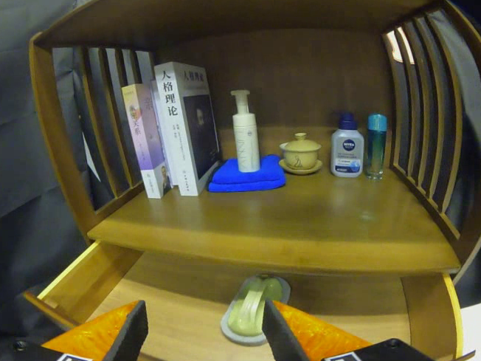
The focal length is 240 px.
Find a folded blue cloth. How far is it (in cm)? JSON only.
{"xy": [247, 176], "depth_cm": 40.2}
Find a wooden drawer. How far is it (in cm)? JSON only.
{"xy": [173, 318], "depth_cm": 31.5}
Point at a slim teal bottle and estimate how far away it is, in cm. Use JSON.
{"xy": [376, 145], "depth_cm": 34.7}
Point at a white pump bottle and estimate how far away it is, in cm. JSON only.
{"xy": [246, 133], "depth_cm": 41.5}
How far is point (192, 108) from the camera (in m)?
0.379
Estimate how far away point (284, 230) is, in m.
0.288
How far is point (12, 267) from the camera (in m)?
0.639
